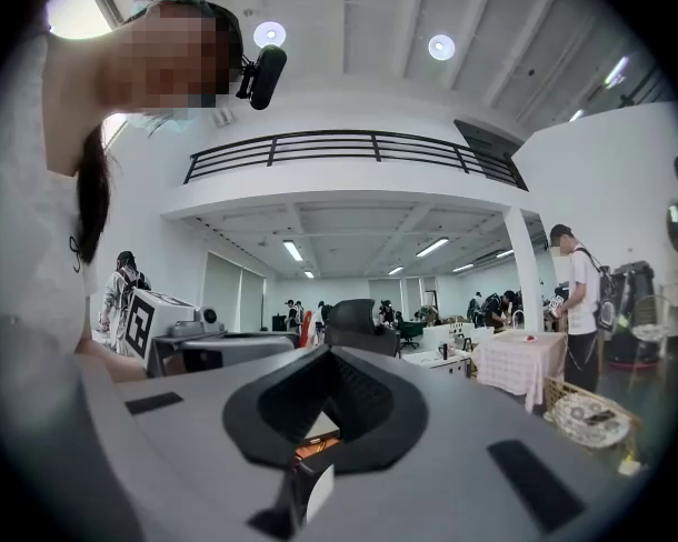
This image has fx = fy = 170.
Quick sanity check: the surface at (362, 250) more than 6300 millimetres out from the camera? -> nope
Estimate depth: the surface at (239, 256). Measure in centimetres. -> approx. 395.3 centimetres
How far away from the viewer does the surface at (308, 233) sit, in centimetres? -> approx. 291.4 centimetres
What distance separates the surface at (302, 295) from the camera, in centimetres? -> approx. 548.2 centimetres
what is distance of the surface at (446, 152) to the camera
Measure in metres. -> approx. 2.168 metres
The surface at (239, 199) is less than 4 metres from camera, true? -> yep
